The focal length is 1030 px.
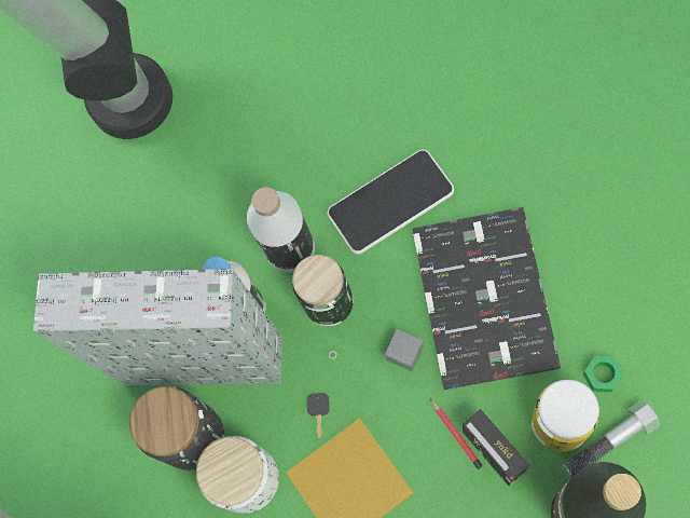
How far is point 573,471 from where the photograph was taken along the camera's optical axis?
1.165 metres

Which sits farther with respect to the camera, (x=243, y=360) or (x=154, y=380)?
(x=154, y=380)

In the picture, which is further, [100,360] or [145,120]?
[145,120]

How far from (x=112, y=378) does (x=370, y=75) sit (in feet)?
1.693

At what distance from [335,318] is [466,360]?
16.4 centimetres

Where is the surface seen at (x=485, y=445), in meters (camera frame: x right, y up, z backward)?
(0.156, -0.206, -1.138)

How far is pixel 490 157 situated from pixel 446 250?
14.1 centimetres

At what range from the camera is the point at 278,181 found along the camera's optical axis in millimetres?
1336

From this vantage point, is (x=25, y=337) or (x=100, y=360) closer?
(x=100, y=360)

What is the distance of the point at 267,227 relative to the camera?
116.6 cm

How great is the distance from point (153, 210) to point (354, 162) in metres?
0.270

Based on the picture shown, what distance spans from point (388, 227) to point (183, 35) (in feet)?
1.333

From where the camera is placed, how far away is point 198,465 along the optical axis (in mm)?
1136

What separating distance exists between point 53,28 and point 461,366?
608 millimetres

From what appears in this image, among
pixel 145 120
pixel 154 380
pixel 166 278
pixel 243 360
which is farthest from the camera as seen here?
pixel 145 120

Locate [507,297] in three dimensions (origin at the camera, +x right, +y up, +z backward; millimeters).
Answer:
(196, -46, -1244)

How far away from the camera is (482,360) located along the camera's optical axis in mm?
1224

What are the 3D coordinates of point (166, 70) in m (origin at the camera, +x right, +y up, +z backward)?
(-0.244, 0.257, -1.405)

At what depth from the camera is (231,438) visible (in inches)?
44.94

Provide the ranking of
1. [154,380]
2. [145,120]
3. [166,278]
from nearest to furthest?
[166,278]
[154,380]
[145,120]

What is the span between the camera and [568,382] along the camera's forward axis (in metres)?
1.114

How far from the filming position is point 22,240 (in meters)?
1.352

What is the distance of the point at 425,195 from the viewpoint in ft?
4.263
